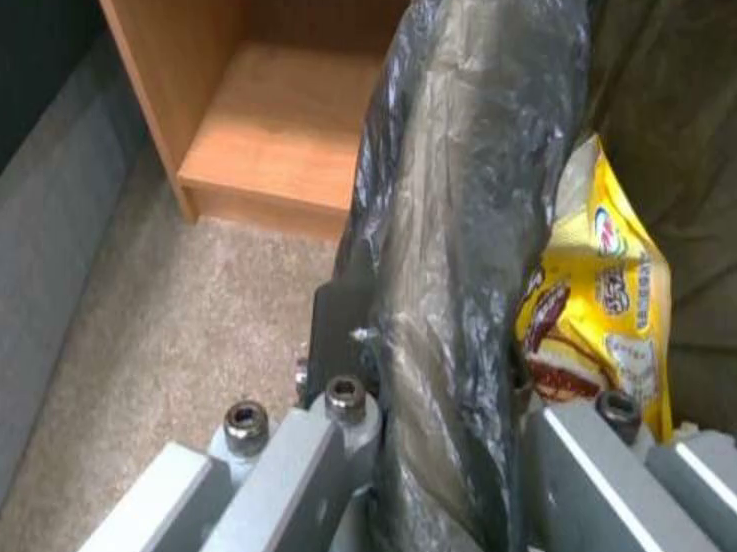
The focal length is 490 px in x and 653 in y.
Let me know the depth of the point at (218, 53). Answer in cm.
The camera is 61.2 centimeters from the point at (218, 53).
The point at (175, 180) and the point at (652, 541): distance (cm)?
About 57.9 centimeters apart.
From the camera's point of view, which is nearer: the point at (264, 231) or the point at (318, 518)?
The point at (318, 518) is the nearer one.
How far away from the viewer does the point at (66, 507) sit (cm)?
It's about 46.5 centimeters away.
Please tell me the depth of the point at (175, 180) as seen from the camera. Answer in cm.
Estimated at 56.9 centimeters.
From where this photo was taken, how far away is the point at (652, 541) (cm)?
I'd say 6.8 centimeters.
